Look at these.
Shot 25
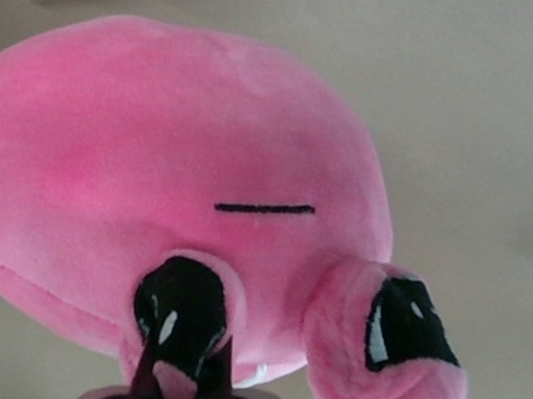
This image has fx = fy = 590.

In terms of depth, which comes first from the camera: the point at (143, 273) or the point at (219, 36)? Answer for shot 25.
point at (143, 273)

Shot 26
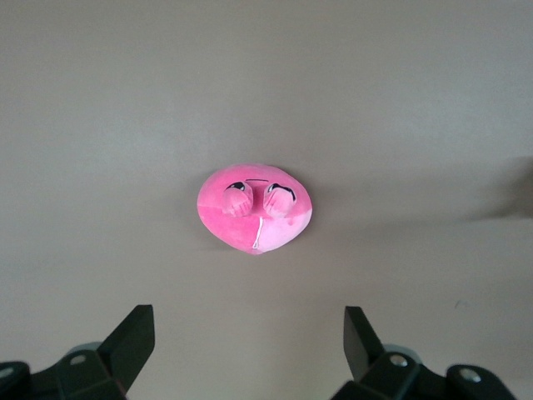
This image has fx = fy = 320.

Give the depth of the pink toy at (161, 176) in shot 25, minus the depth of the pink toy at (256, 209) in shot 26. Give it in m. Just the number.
-0.293

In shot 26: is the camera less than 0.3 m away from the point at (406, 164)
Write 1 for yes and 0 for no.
0

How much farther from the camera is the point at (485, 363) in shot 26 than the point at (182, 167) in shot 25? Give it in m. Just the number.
0.475

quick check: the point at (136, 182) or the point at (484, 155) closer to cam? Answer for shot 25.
point at (136, 182)

